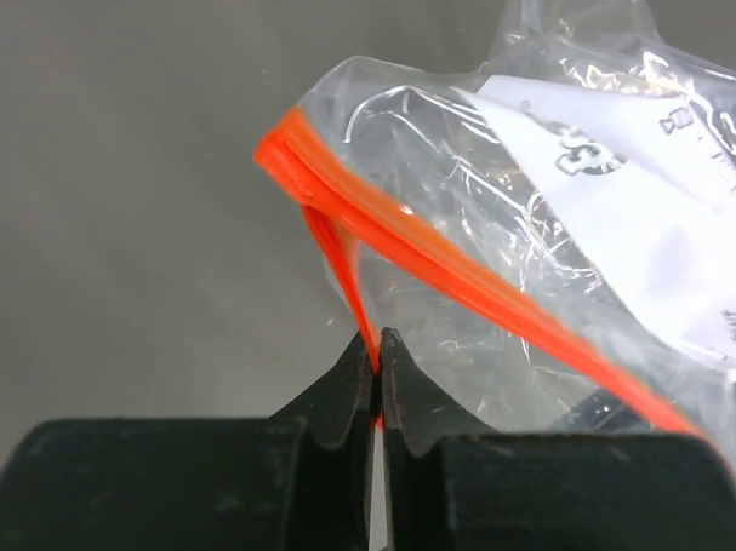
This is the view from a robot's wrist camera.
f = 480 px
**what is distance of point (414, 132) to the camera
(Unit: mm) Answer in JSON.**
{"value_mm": 254}

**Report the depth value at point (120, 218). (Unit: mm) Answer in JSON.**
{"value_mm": 226}

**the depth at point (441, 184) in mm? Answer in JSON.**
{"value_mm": 261}

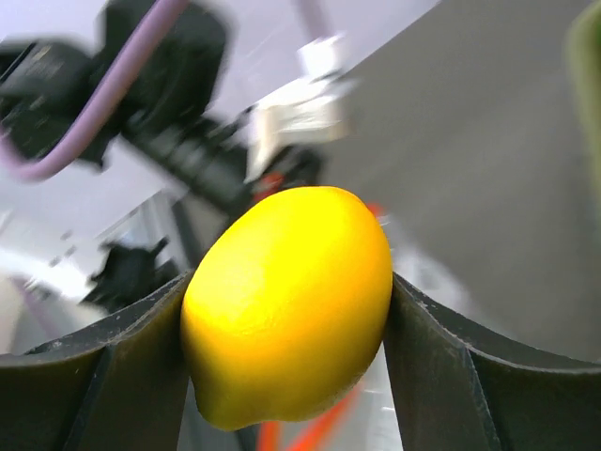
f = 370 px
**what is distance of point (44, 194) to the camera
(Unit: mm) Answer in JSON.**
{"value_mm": 667}

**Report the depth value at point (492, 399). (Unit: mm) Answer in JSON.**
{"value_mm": 64}

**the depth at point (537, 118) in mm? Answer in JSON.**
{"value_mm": 460}

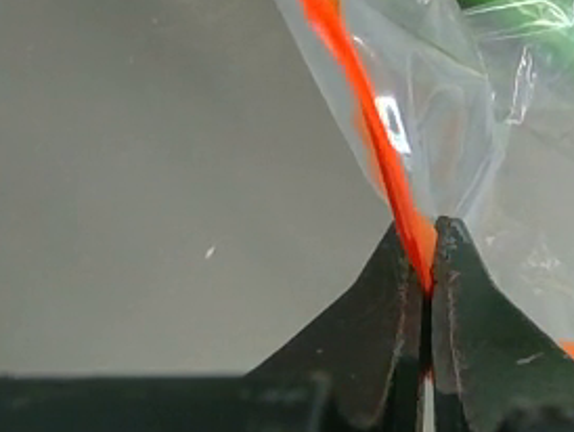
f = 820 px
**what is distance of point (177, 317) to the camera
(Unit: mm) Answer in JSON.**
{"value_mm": 274}

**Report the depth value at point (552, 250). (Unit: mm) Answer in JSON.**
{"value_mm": 309}

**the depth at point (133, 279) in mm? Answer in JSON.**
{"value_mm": 269}

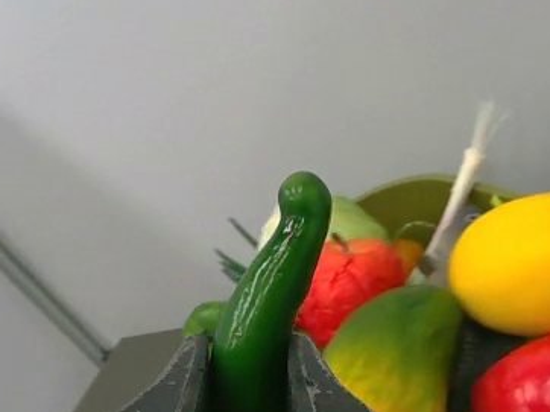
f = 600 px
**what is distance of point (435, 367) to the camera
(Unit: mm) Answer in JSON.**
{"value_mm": 266}

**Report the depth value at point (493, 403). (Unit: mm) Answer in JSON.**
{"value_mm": 261}

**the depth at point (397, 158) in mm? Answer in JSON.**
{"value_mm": 563}

